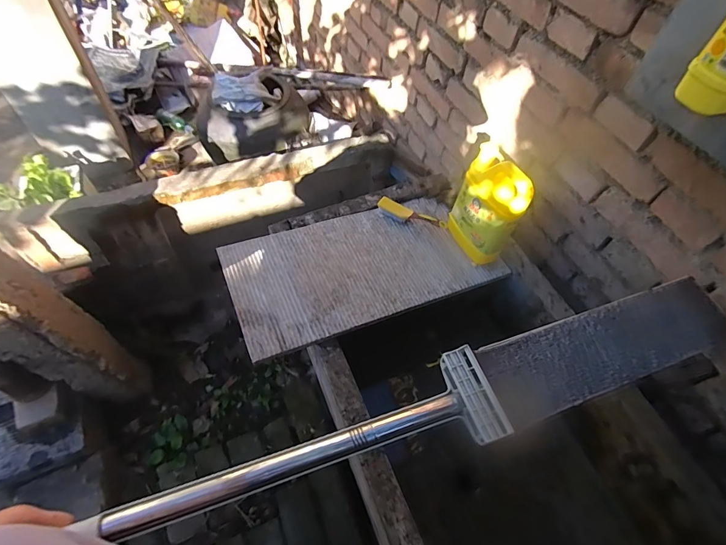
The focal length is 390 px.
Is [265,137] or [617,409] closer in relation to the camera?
[617,409]

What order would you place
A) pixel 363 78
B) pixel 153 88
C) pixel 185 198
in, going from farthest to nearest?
pixel 153 88 → pixel 363 78 → pixel 185 198

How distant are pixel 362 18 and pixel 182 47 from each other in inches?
43.64

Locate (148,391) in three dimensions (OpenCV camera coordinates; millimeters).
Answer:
(-746, 414, 1332)

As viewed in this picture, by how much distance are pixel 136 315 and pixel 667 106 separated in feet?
5.422

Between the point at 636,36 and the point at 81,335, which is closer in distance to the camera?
the point at 636,36

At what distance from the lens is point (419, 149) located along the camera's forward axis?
129.7 cm

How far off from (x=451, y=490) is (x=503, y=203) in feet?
2.019

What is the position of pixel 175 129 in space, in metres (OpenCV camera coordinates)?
(-0.893, -0.679, 1.857)

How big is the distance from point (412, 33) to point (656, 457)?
1.177 meters

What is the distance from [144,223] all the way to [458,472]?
3.615ft

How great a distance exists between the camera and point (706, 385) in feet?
2.307

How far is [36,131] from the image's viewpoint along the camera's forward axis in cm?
151.0

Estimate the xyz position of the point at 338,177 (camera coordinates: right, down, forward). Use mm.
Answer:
(-87, -335, 1388)

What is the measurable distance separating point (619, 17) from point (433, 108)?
1.860ft

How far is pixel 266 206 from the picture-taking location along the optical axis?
135.5cm

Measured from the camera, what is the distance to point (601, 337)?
0.560m

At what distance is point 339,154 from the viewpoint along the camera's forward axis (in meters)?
1.328

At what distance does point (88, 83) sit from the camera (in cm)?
138.9

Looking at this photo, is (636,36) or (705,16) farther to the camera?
(636,36)

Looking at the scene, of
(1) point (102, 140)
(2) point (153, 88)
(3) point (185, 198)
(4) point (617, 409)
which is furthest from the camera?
(2) point (153, 88)

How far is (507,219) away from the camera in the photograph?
30.02 inches

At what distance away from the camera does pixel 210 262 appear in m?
1.453
